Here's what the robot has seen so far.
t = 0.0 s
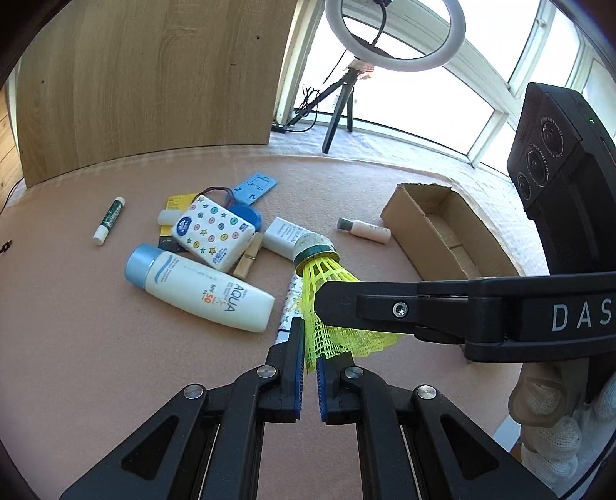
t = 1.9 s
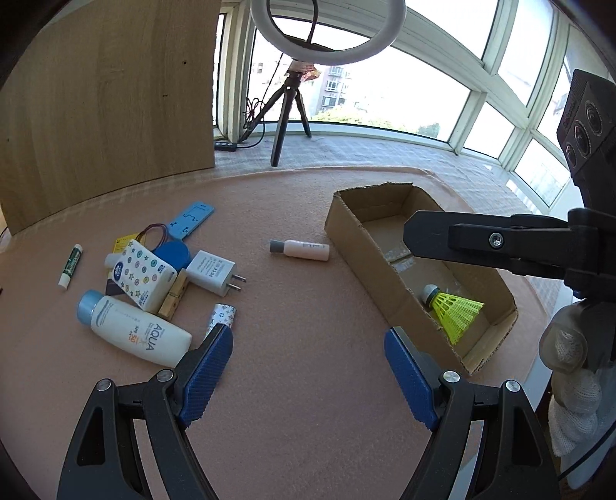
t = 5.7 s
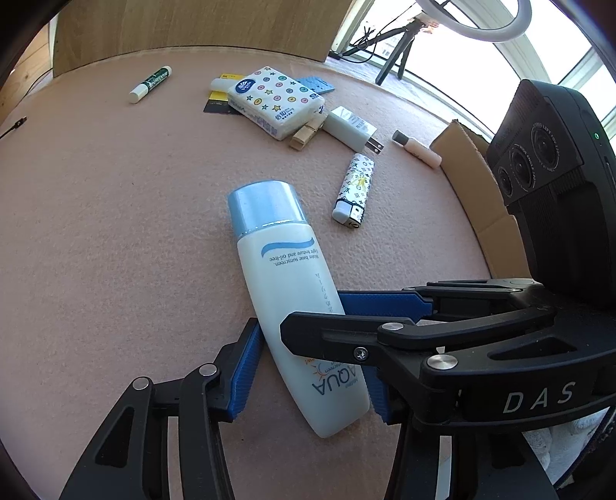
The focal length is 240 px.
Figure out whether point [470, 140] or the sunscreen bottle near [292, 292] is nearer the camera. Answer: The sunscreen bottle near [292, 292].
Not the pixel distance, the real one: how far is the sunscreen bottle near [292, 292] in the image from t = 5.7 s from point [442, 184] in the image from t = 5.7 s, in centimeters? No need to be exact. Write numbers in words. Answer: Twenty-seven centimetres.
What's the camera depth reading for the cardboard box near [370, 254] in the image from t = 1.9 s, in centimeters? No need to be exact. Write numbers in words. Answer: Twenty-five centimetres.
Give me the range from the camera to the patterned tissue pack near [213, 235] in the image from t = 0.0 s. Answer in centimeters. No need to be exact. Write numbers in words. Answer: Twenty-one centimetres.
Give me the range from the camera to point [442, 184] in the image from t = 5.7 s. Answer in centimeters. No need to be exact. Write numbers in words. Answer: Twenty-six centimetres.
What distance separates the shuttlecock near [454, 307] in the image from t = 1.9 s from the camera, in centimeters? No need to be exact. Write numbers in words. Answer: Twenty-three centimetres.
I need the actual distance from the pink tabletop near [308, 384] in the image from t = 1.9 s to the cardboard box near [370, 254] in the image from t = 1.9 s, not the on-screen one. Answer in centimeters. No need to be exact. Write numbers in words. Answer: Fifteen centimetres.
